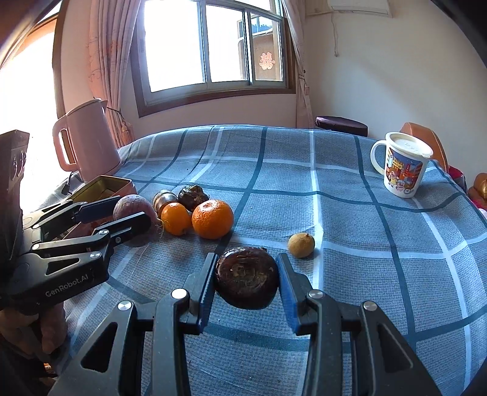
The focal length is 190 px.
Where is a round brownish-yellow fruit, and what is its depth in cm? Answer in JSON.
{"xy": [300, 244], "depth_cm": 17.3}
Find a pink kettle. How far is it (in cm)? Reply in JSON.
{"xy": [100, 158], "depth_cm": 38.3}
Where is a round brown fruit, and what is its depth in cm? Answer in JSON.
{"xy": [246, 273], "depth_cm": 10.0}
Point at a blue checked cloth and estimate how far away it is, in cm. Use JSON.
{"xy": [383, 233], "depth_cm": 19.2}
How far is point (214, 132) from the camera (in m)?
0.42
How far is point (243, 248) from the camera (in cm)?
11.2
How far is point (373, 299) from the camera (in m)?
0.13
